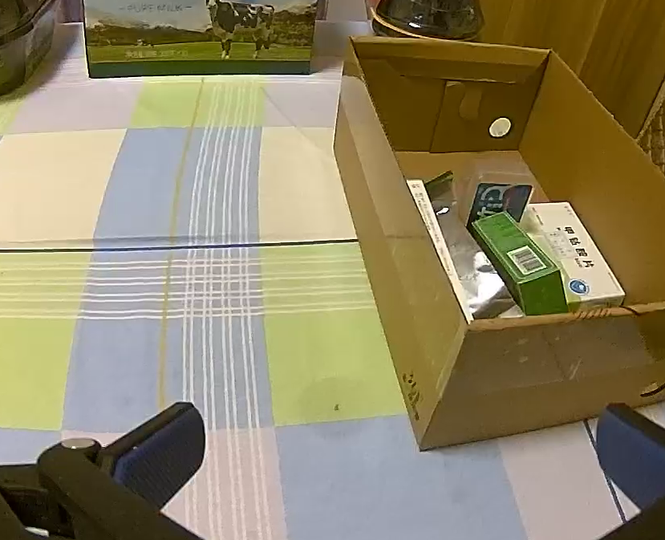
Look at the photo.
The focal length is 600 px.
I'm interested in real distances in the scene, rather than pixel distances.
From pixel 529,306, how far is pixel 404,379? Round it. Roughly 10 cm in a straight line.
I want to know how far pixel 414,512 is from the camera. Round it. Looks like 36 cm.
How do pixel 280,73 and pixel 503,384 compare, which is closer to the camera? Looks like pixel 503,384.
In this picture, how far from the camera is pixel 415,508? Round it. It's 36 cm away.
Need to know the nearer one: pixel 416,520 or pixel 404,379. Should be pixel 416,520.
